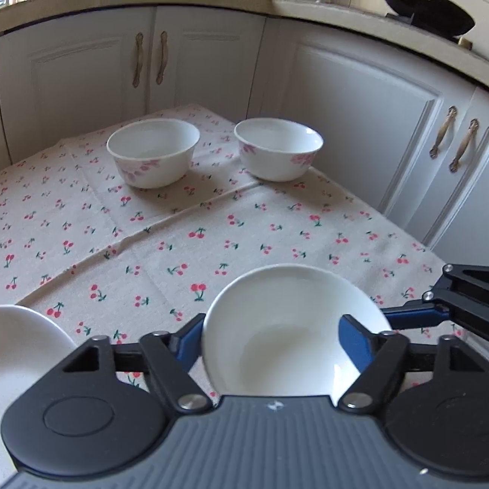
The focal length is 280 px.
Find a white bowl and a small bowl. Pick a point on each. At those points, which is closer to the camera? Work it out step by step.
White bowl: at (151, 151), depth ≈ 32.2 cm
Small bowl: at (279, 141), depth ≈ 37.3 cm
Comparison: 32.2 < 37.3
Closer to the camera: white bowl
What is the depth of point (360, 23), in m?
0.47
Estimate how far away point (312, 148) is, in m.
0.34
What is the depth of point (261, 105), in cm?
85.3
